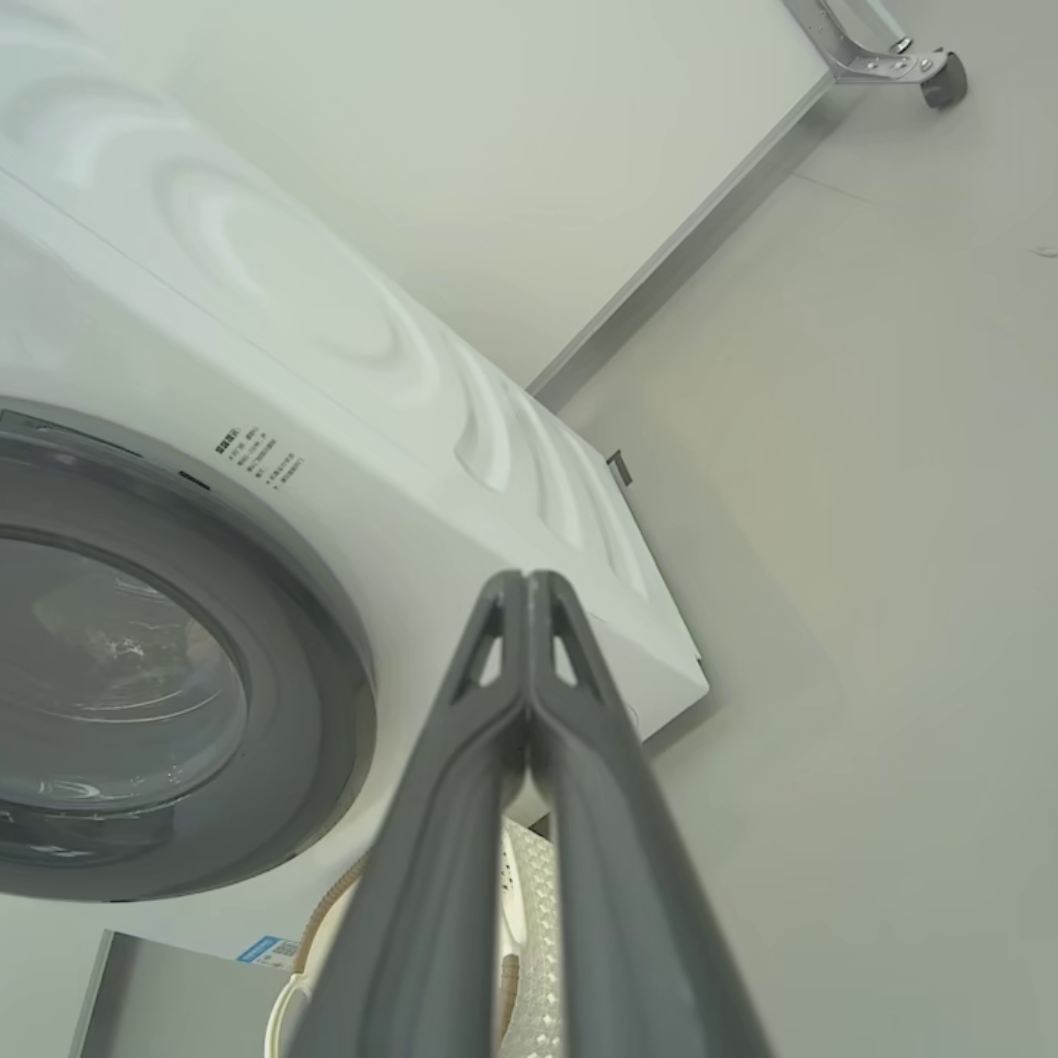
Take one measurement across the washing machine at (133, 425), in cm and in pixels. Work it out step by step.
True span ≈ 77.9 cm
Edge pixels: (133, 85), (133, 930)
Apparent span = 930 - 85 = 845 px
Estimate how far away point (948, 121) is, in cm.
83.9
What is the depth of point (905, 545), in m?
0.604
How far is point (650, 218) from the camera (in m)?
1.027
